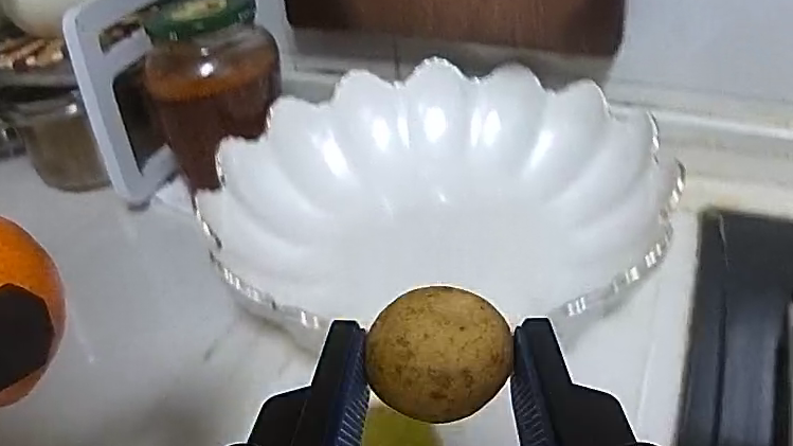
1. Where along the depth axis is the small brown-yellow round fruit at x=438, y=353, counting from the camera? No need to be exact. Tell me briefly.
Estimated at 11 centimeters.
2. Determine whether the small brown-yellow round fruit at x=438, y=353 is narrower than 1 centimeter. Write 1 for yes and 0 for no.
0
